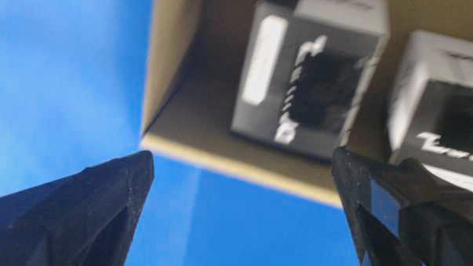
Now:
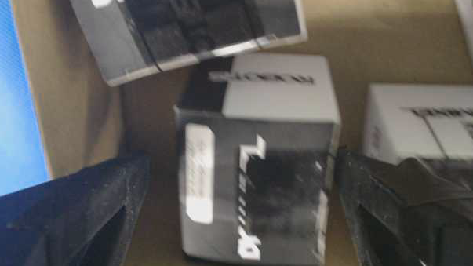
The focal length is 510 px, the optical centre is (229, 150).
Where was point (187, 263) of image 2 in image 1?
[231, 137]
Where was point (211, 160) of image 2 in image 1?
[275, 50]
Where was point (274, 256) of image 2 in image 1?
[305, 143]
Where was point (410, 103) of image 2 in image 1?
[446, 47]
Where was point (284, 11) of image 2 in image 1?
out of view
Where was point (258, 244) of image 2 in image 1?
[296, 127]
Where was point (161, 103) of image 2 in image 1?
[237, 9]
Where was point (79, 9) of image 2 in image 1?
out of view
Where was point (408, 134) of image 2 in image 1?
[437, 65]
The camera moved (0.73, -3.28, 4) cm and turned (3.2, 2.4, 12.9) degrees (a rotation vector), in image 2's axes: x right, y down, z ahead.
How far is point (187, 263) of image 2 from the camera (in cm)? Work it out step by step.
Same point in image 1: (231, 137)
Lens distortion: small
Without the rotation = (231, 137) rotated by (-3.2, -2.4, -12.9) degrees = (210, 168)
Disparity in y = 168 - 263 = -95 px
Pixels from centre = 168 - 150 = 18 px
Depth = (focal length × move down - pixels from centre × move ahead) / disparity = (510 × (-3.28) - 18 × 4) / (-95) = (-1672.8 - 72) / (-95) = -1744.8 / (-95) = 18.4 cm
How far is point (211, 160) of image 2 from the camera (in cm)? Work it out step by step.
Same point in image 1: (275, 50)
Lens distortion: small
Without the rotation = (275, 50) rotated by (-3.2, -2.4, -12.9) degrees = (233, 74)
Disparity in y = 74 - 160 = -86 px
Pixels from centre = 74 - 150 = -76 px
Depth = (focal length × move down - pixels from centre × move ahead) / disparity = (510 × (-3.28) - (-76) × 4) / (-86) = (-1672.8 - (-304)) / (-86) = -1368.8 / (-86) = 15.9 cm
